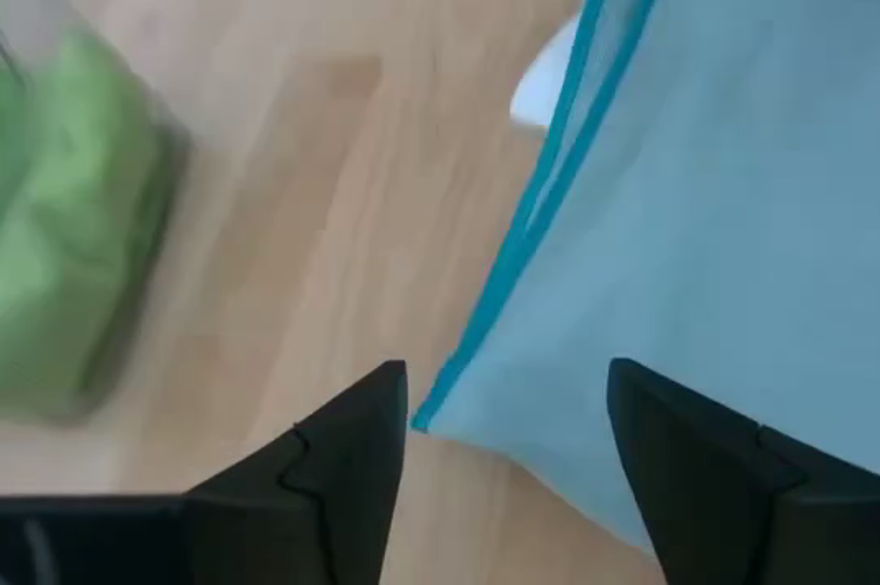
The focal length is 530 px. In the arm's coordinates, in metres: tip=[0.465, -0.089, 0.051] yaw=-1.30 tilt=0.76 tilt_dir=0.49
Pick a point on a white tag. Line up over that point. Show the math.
White tag: pixel (541, 82)
Where the gripper would land: (534, 427)
Offset right in the image ~ 0.009 m
Offset up in the image ~ 0.131 m
Image right, in the arm's axes = (cos(yaw), sin(yaw)) = (cos(-1.30), sin(-1.30)) = (0.267, -0.964)
Image up, in the arm's axes = (-sin(yaw), cos(yaw)) = (0.964, 0.267)
Move = offset right * image right + offset up * image up = 0.009 * (0.267, -0.964) + 0.131 * (0.964, 0.267) = (0.129, 0.026) m
New position = tip + move = (0.465, -0.089) + (0.129, 0.026) = (0.594, -0.063) m
Distance to move = sqrt(0.129**2 + 0.026**2) = 0.132 m
Lined up before moving (within 0.02 m)? 0.132 >= 0.02, so no
